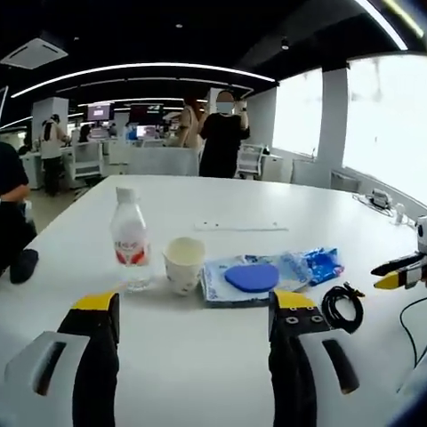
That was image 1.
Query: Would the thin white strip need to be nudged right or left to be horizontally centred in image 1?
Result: right
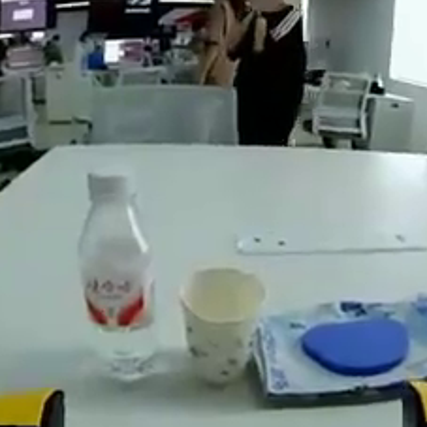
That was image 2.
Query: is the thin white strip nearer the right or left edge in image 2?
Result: right
